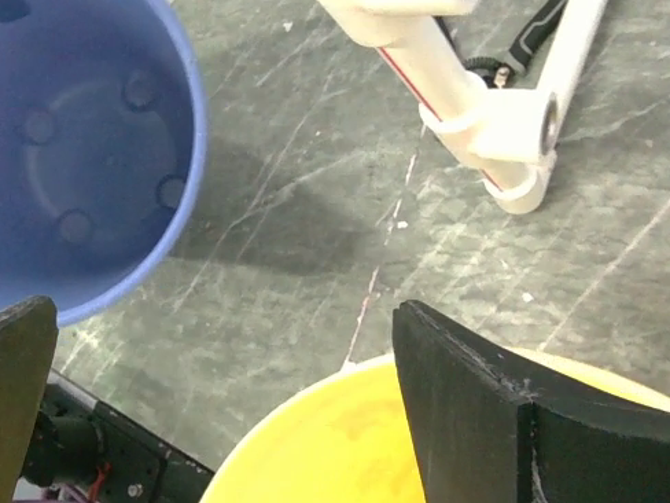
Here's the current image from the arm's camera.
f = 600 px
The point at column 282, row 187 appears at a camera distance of 56.4 centimetres.
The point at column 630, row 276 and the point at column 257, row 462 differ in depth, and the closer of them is the point at column 257, row 462.
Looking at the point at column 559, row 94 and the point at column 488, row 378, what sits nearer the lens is the point at column 488, row 378.
